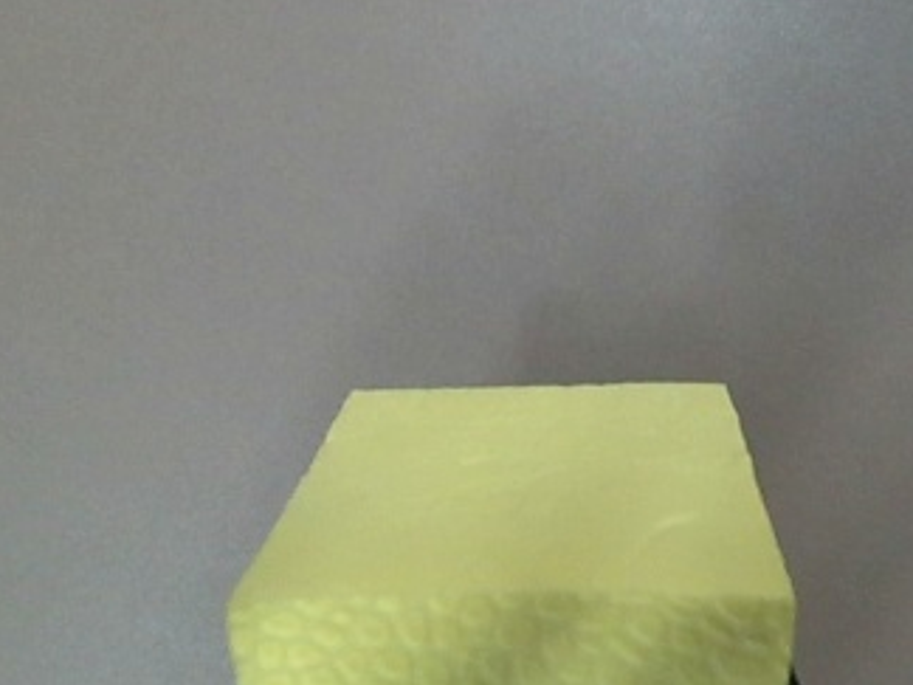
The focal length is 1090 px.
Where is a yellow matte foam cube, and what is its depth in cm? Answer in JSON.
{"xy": [511, 613], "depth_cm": 11.2}
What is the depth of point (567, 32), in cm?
29.0
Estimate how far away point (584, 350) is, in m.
0.302
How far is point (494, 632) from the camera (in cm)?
11.3
